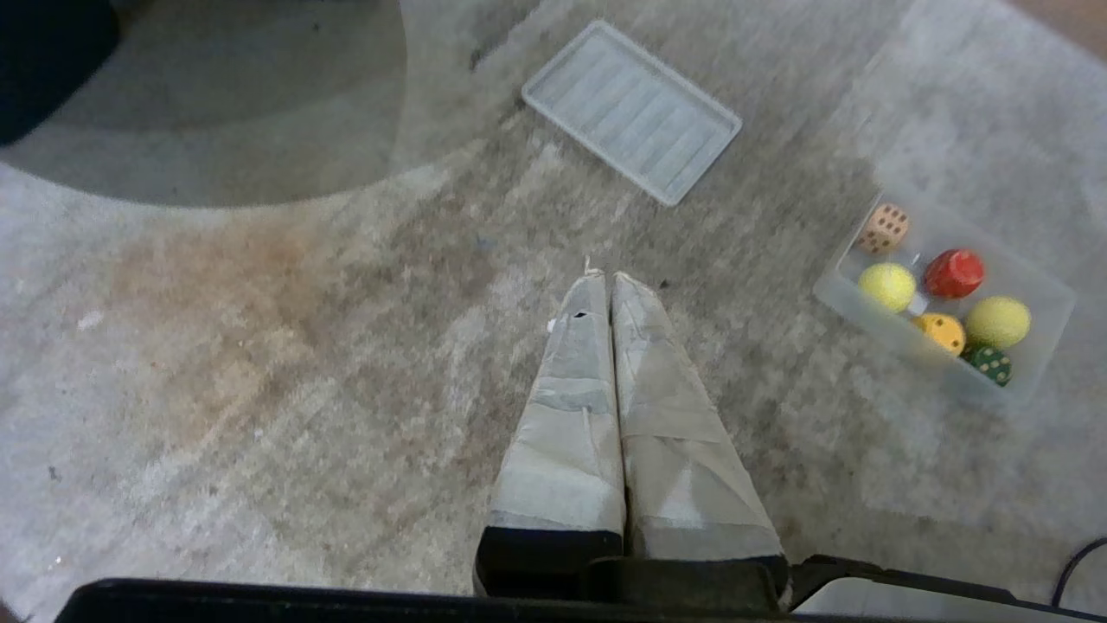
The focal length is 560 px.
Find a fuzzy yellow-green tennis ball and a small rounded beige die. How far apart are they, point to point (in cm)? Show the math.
Fuzzy yellow-green tennis ball: at (886, 282), depth: about 68.2 cm
Small rounded beige die: at (886, 228), depth: about 71.5 cm
Difference in the image plane: about 7.5 cm
Depth difference = 71.5 - 68.2 = 3.3 cm
Total distance = sqrt(difference in the image plane^2 + depth difference^2) = sqrt(7.5^2 + 3.3^2) = 8.2 cm
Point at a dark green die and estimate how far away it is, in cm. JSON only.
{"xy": [986, 357], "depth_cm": 67.1}
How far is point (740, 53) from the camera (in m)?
0.846
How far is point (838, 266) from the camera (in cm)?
67.7
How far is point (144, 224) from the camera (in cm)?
68.7
